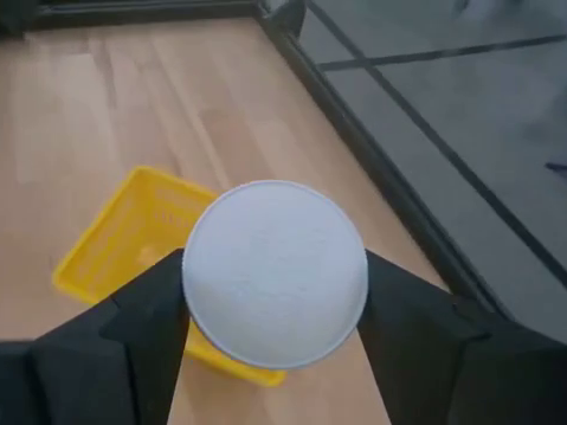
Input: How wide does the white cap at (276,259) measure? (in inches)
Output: 1.8 inches wide.
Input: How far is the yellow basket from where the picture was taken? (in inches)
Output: About 12.4 inches.
